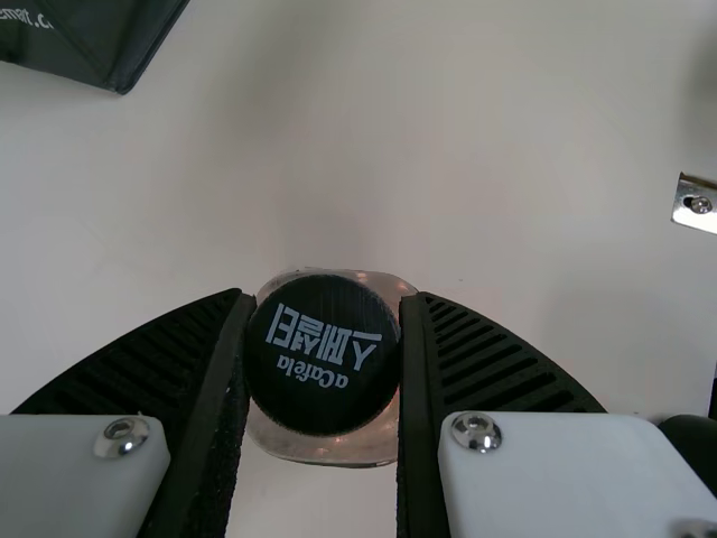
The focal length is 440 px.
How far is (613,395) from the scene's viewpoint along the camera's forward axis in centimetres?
26.2

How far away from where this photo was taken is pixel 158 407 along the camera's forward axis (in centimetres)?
8.0

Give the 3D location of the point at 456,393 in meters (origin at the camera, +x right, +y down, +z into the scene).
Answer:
(0.019, 0.025, 0.084)

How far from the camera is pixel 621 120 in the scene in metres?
0.317

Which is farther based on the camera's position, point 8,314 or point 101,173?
point 101,173

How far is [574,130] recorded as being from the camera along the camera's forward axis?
31.7cm

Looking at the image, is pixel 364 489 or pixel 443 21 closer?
pixel 364 489

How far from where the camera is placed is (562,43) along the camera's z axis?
341mm

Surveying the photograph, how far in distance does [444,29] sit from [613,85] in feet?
0.451

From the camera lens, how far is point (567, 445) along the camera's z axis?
6.5cm

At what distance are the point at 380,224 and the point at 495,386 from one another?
22.7cm

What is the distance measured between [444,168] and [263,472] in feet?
0.767

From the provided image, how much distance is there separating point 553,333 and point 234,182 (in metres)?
0.245

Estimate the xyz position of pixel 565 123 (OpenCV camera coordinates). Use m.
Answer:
(0.152, -0.102, 0.319)

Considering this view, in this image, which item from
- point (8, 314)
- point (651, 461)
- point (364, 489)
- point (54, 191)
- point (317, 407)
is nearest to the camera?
point (651, 461)

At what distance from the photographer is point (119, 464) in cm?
6.3

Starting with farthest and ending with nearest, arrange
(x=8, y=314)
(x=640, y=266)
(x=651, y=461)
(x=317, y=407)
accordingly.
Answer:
(x=8, y=314) → (x=640, y=266) → (x=317, y=407) → (x=651, y=461)

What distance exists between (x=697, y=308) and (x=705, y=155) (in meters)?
0.113

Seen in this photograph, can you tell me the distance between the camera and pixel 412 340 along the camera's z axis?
10.4cm

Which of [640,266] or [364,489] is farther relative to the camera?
[640,266]

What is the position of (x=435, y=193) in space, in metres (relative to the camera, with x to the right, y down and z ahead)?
(0.054, -0.049, 0.310)

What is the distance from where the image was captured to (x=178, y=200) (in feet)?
1.065

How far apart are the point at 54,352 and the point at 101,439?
287 millimetres
